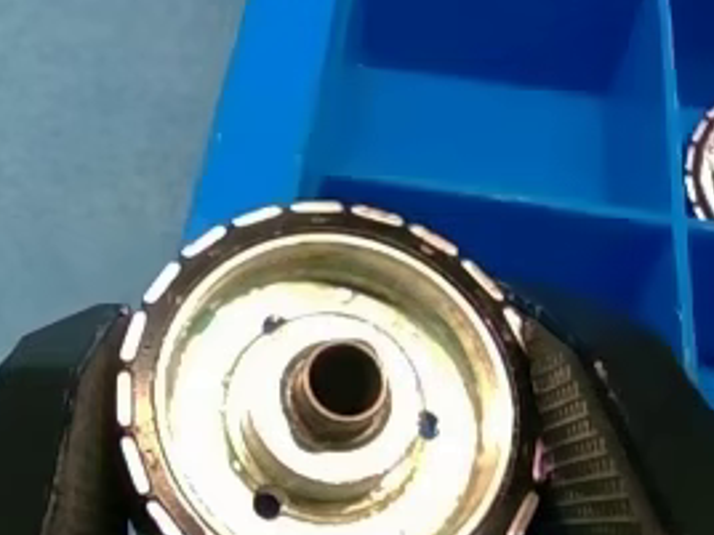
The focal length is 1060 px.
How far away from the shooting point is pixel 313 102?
13.6cm

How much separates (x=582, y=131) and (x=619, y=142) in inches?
0.53

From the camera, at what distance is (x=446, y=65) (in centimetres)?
20.4

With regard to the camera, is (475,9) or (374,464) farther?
(475,9)

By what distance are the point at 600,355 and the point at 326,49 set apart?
0.071 metres

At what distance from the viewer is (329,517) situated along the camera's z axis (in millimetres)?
90

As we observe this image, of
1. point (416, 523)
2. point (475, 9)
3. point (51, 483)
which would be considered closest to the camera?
point (51, 483)

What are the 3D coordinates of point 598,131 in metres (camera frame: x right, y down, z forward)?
(0.044, -0.026, 0.202)

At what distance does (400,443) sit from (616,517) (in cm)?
2.0

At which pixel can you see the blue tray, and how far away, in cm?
[563,73], 20.2 cm

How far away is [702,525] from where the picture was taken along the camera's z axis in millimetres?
71

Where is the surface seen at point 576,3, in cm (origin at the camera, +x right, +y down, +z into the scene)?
(3.8, -4.7, 18.9)

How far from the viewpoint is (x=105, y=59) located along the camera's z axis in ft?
0.691

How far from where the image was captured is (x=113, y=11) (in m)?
0.218

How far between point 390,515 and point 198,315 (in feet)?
0.079

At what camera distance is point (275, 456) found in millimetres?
88

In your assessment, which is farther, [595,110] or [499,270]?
[595,110]

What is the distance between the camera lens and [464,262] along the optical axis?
100mm
